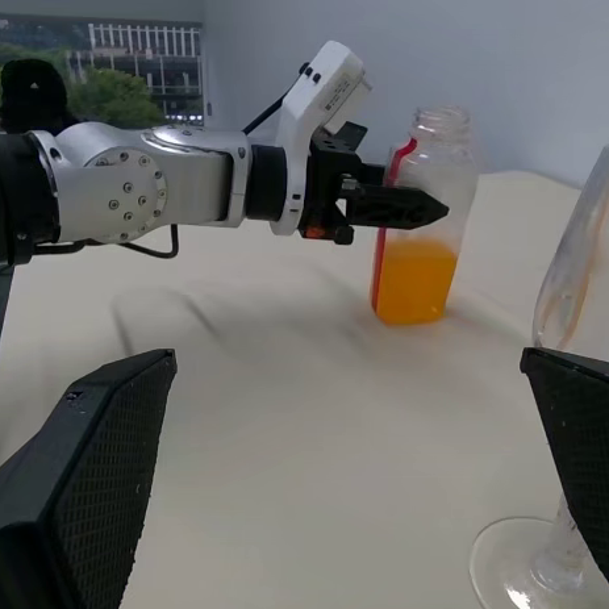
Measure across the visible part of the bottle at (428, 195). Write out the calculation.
Real size ≈ 16.1 cm
Edge pixels: (411, 324), (441, 108)
Size in the image = sqrt((441 - 411)^2 + (324 - 108)^2) = 218 px
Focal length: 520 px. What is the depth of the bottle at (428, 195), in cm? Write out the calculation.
Depth = focal length * real size / size in the image = 520 * 16.1 / 218 = 38.4 cm
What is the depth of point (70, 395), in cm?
7.5
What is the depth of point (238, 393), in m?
0.324
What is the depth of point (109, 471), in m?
0.070
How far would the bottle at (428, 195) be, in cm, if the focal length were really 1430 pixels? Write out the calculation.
Depth = focal length * real size / size in the image = 1430 * 16.1 / 218 = 105.6 cm
